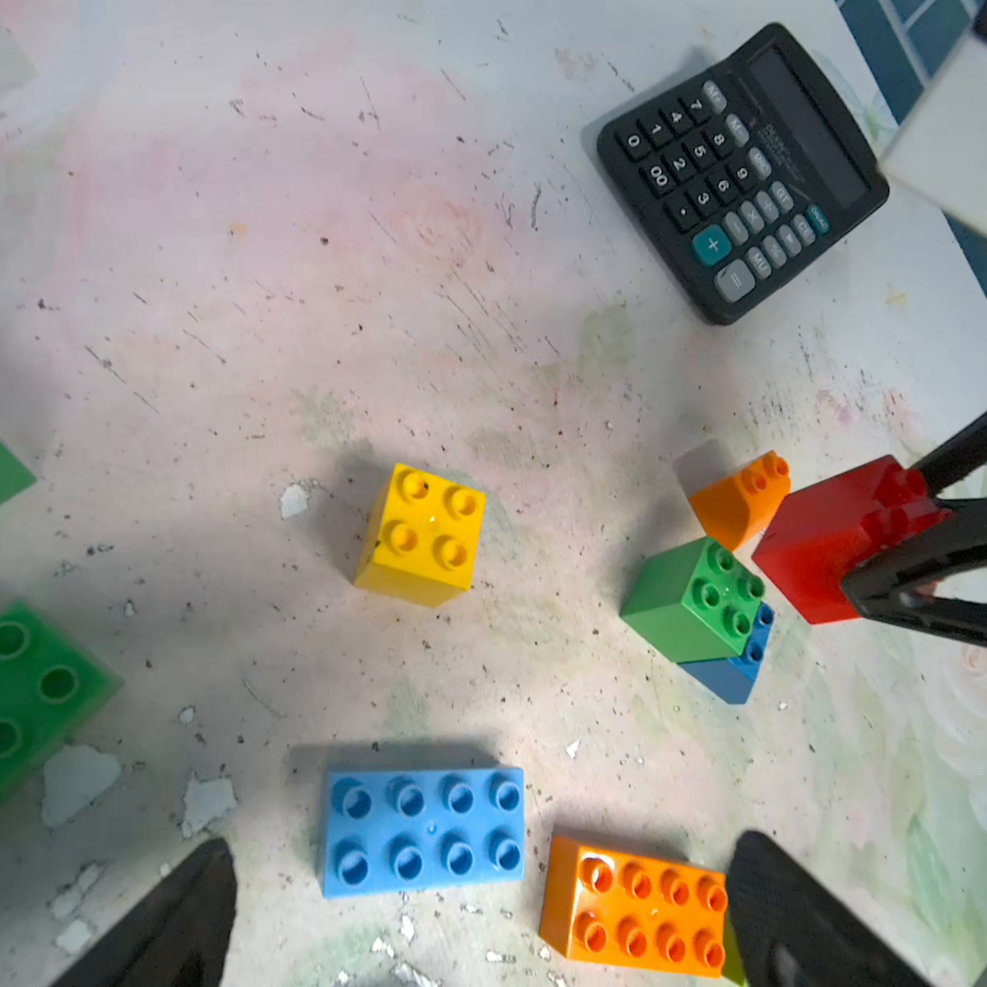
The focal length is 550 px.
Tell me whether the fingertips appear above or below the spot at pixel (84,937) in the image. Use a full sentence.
In the image, the fingertips are above the spot at pixel (84,937).

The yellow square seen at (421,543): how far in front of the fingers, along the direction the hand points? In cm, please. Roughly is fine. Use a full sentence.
The axial distance from the jaws to the yellow square seen at (421,543) is 8 cm.

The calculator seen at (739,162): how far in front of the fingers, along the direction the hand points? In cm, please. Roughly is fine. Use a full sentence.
The axial distance from the jaws to the calculator seen at (739,162) is 30 cm.

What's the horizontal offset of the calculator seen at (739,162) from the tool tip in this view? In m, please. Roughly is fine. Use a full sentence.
The sideways correction needed to align the end effector with the calculator seen at (739,162) is 0.14 m right.

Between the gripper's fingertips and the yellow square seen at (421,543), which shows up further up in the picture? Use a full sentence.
In the picture, the yellow square seen at (421,543) appears further up.

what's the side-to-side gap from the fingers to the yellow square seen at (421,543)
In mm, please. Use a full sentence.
Measured sideways from the fingers, the position of the yellow square seen at (421,543) is 18 mm left.

